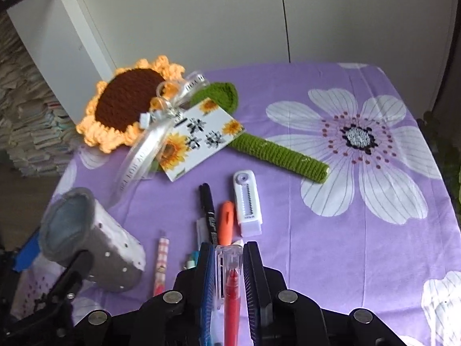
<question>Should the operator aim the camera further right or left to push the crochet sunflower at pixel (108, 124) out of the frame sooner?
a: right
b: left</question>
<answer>a</answer>
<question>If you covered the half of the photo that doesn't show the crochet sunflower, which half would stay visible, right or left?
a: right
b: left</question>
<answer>b</answer>
